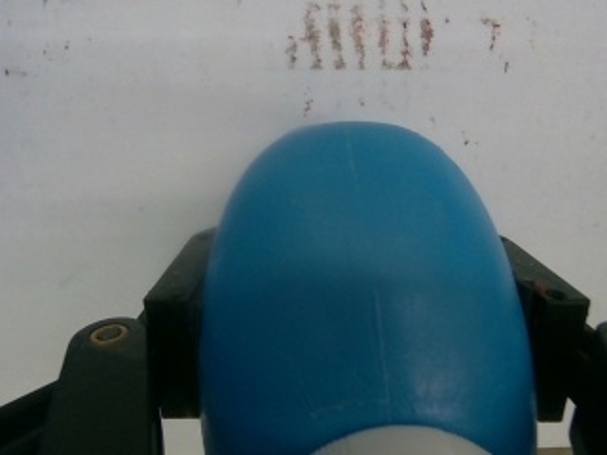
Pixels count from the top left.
what depth is the spot at pixel (543, 139) at
No need to be exact.

It's 21 centimetres away.

Work out how far the spot at pixel (499, 393) is from the camera's viewpoint. No need to be exact.

It's 6 centimetres away.

Give the depth of the spot at pixel (490, 156) relative to the camera. No need to be exact.

Maybe 22 centimetres.

what is distance of the spot at pixel (562, 215) to the camera
No need to be exact.

Close to 22 centimetres.

From this vantage point, how far off is the spot at pixel (511, 122)? No need to be exact.

It's 21 centimetres away.

